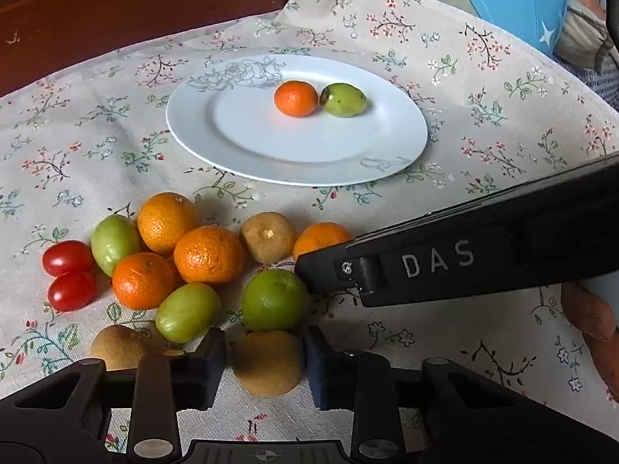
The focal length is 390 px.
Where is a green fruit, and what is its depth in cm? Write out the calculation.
Pixel: (187, 314)
Opposite edges: (164, 337), (212, 289)
Size in pixels = sqrt((212 - 164)^2 + (337 - 289)^2) = 68 px
Physical size: about 3.0 cm
Distance from the camera = focal length * physical size / size in pixels = 390 * 3.0 / 68 = 17.2 cm
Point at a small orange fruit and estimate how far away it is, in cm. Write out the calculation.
Pixel: (144, 282)
Opposite edges: (121, 303), (163, 258)
Size in pixels = sqrt((163 - 121)^2 + (303 - 258)^2) = 62 px
Physical size: about 2.9 cm
Distance from the camera = focal length * physical size / size in pixels = 390 * 2.9 / 62 = 18.2 cm
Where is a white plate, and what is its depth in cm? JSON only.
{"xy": [221, 115], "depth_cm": 29.1}
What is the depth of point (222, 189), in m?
0.241
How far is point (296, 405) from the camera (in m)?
0.152
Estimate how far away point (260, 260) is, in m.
0.188
